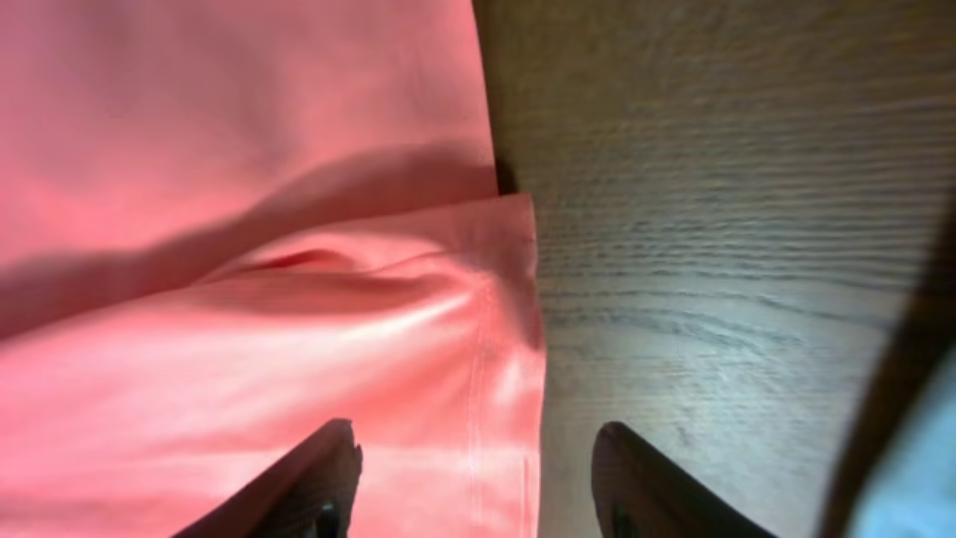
The pink cloth seen at (266, 245) sits 8.3 cm from the gripper's fingertips.
